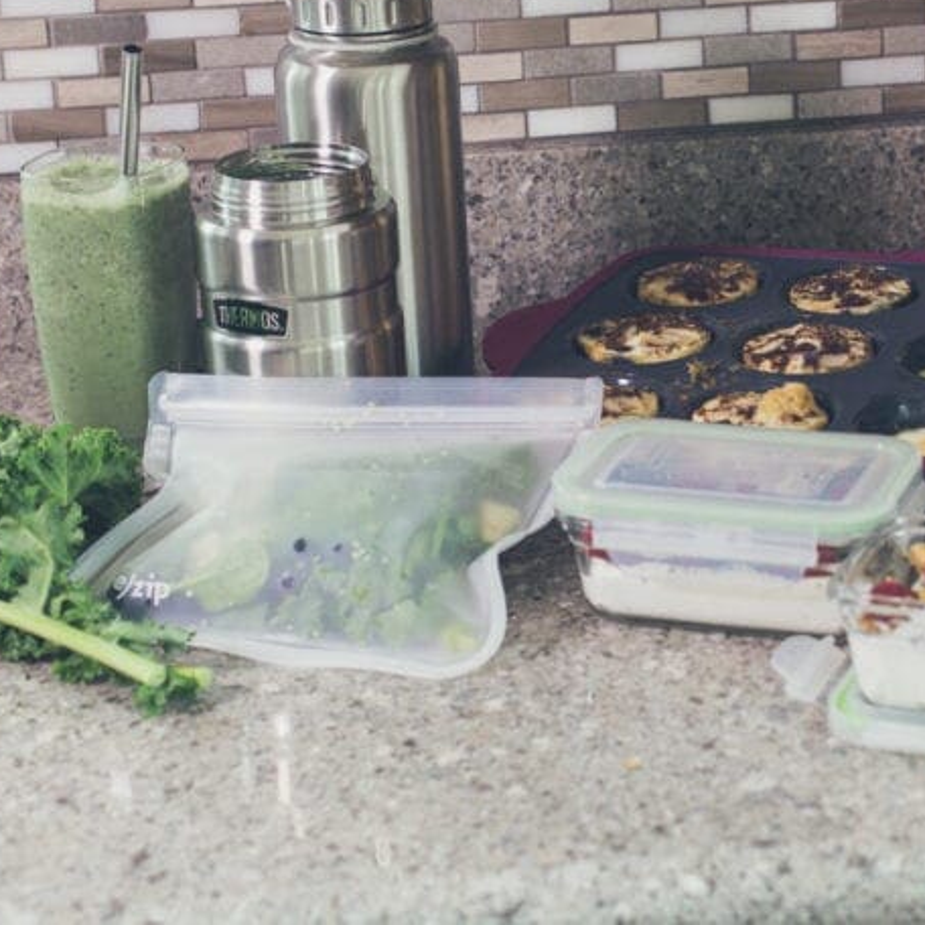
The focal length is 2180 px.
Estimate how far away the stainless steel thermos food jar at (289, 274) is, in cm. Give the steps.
Edge pixels: (302, 143), (302, 377)
Real size ≈ 12.8 cm
Size in the image = 377 − 143 = 234 px
Depth = focal length × real size ÷ size in the image = 2180 × 12.8 ÷ 234 = 119.2 cm
